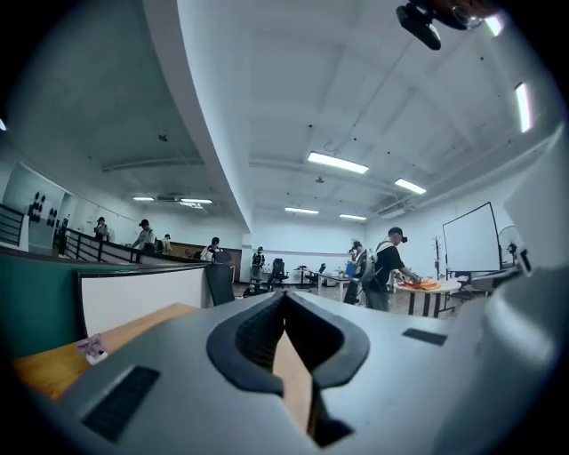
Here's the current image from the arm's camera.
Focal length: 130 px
(1) Which has the larger depth value, point (180, 190) or point (244, 135)?
Solution: point (180, 190)
(2) Please tell me the depth of point (406, 220) as seen from the camera. A rough figure will do.
Solution: 3.8 meters
(3) Compute the depth of point (403, 215) in camera coordinates. A rough figure will do.
Solution: 4.0 meters
(4) Depth comparison between point (204, 290) and point (300, 131): which is farther?
Solution: point (300, 131)
(5) Estimate depth: point (342, 281). A rough figure will do.
Solution: 2.5 meters
